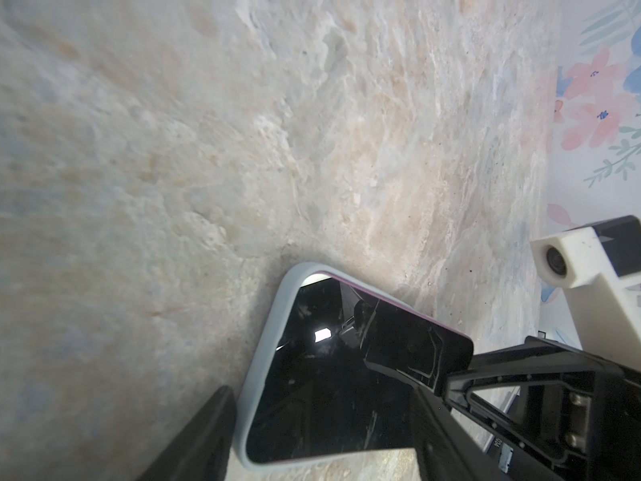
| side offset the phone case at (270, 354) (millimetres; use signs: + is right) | -19 |
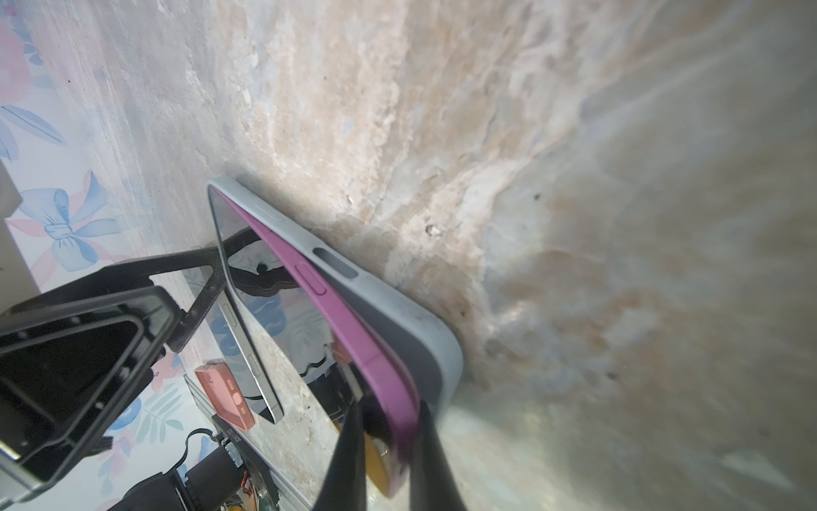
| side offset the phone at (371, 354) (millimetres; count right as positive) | -3 |
